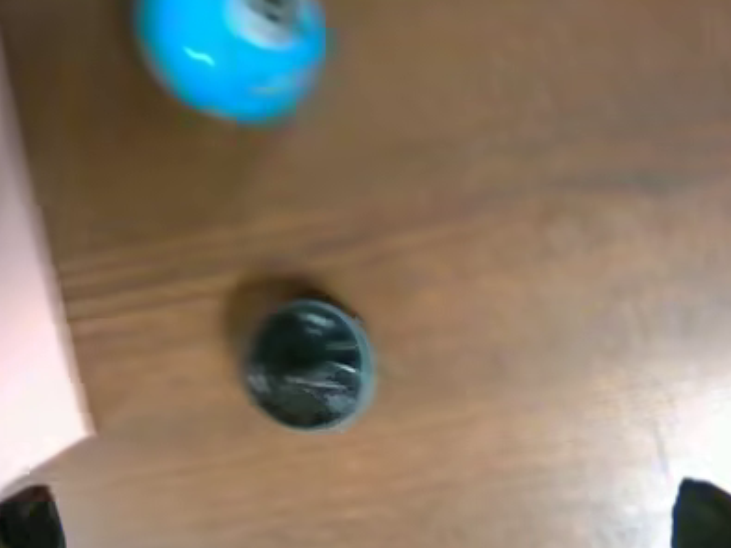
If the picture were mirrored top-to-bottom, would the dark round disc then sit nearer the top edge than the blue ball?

Yes

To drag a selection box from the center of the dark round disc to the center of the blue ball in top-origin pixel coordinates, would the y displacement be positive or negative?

Negative

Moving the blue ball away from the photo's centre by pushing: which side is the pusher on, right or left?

Right

